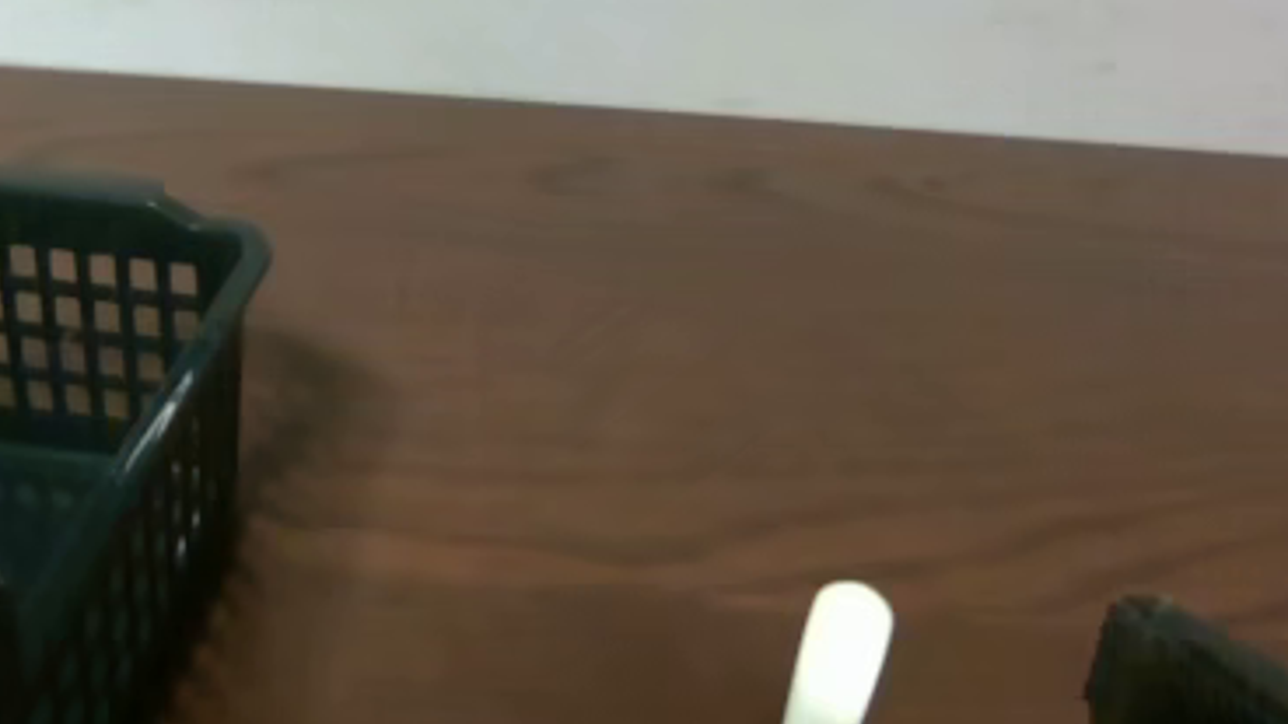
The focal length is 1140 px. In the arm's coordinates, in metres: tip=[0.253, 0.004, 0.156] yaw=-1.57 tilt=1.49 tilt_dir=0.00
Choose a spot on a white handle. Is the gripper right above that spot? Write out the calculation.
White handle: at (820, 718)
Going straight down, the gripper lands: below the picture
Gap right in the picture ~ 0.069 m
Gap up in the picture ~ 0.124 m
Picture right, in the arm's axes = (cos(yaw), sin(yaw)) = (cos(-1.57), sin(-1.57)) = (0.001, -1.000)
Picture up, in the arm's axes = (-sin(yaw), cos(yaw)) = (1.000, 0.001)
Move = gap right * picture right + gap up * picture up = 0.069 * (0.001, -1.000) + 0.124 * (1.000, 0.001) = (0.124, -0.069) m
New position = tip + move = (0.253, 0.004) + (0.124, -0.069) = (0.377, -0.065) m
Length of the move = sqrt(0.124**2 + (-0.069)**2) = 0.142 m
Lined up (within 0.02 m)? 0.142 >= 0.02, so no
